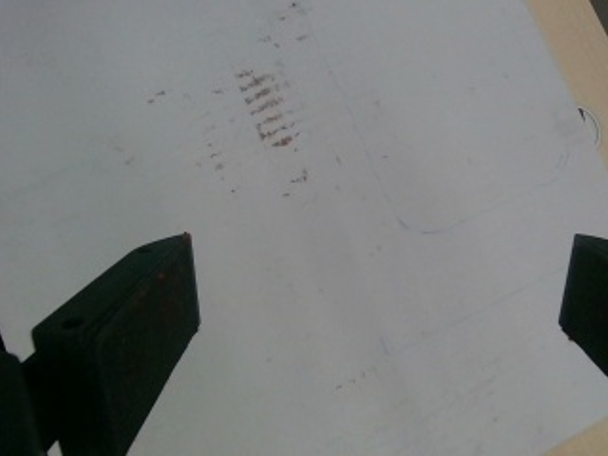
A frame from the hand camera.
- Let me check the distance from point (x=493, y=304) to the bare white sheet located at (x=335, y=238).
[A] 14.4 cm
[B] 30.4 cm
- A
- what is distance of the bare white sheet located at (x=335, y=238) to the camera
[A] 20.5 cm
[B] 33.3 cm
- B
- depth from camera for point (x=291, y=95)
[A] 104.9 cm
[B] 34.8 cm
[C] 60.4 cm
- B
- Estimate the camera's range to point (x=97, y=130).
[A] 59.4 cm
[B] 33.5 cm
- B
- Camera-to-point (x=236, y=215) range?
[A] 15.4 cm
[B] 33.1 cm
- B
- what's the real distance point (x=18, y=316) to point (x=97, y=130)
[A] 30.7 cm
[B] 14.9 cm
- B
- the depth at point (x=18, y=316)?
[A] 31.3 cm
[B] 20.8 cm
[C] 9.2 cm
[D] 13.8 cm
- A
